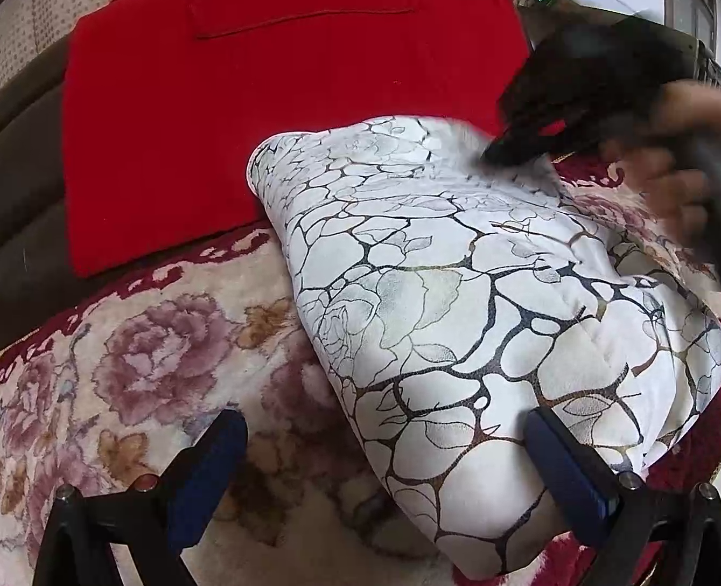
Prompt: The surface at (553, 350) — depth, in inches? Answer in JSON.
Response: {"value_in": 4.2}

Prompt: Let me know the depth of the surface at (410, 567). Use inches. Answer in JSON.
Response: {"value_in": 5.6}

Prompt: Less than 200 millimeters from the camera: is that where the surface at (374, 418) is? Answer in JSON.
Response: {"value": true}

